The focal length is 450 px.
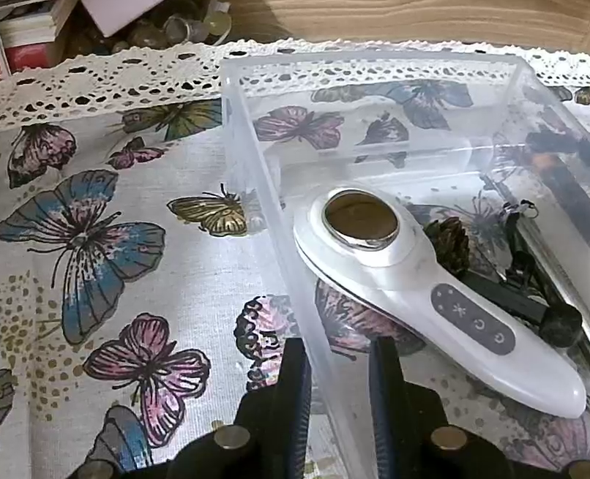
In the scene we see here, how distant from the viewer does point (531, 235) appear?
0.21 m

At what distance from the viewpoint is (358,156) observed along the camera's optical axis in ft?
0.80

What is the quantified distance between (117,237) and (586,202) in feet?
0.76

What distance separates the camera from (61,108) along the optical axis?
0.742ft

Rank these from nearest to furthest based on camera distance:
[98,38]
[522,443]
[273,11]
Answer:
1. [522,443]
2. [98,38]
3. [273,11]

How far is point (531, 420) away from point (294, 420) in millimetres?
133

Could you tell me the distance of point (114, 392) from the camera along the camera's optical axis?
0.530 ft

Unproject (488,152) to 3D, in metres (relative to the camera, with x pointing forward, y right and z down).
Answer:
(0.256, 0.118, -0.054)

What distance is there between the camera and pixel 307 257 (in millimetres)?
182

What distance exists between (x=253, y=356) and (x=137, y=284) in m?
0.06

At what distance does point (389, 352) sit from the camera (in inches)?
4.27

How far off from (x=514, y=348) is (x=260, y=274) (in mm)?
114

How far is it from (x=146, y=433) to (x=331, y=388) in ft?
0.29

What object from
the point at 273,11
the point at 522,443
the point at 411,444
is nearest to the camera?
the point at 411,444

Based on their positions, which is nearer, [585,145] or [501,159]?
[585,145]

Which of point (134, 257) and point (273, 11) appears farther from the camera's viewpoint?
point (273, 11)

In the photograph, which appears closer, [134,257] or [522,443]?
[522,443]

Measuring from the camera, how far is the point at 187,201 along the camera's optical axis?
22.5cm

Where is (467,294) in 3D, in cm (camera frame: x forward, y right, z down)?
(17.6, 7.1, 2.3)

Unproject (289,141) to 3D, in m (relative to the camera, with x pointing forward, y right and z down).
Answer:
(0.226, -0.003, -0.050)

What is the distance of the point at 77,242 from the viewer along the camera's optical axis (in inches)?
7.93

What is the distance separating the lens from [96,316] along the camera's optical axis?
18.2 centimetres

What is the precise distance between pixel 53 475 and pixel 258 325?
4.20 inches
